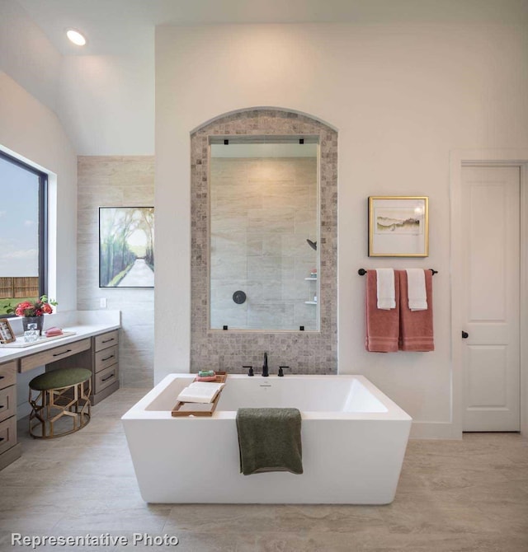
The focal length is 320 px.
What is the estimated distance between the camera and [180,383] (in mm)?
2316

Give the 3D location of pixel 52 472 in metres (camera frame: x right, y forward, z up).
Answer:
(-1.40, 2.11, -1.30)

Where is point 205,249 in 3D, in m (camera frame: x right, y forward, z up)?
(-0.47, 2.57, 0.22)

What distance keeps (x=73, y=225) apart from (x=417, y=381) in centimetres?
392

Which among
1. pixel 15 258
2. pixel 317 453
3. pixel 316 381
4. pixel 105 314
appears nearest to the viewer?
pixel 317 453

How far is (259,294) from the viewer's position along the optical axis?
8.61 ft

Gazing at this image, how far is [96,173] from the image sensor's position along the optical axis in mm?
3793

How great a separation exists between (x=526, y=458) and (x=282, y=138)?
298 cm

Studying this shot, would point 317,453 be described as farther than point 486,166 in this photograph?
No

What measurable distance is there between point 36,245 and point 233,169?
2365 mm

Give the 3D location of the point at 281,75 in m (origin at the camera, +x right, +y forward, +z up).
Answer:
(0.14, 2.50, 1.57)

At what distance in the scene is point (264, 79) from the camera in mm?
2500

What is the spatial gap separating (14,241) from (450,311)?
13.1ft

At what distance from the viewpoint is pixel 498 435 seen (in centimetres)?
259

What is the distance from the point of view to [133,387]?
3773 millimetres

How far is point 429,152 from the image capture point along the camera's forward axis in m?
2.51

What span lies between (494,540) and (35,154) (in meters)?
4.49

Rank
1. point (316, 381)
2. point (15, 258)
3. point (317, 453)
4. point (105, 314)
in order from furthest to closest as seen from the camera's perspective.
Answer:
point (105, 314)
point (15, 258)
point (316, 381)
point (317, 453)

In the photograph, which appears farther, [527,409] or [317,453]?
[527,409]

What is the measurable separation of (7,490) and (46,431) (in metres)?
0.82

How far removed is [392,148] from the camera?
2508mm

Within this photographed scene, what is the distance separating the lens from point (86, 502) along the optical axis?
1.82m

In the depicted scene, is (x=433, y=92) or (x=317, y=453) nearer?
(x=317, y=453)
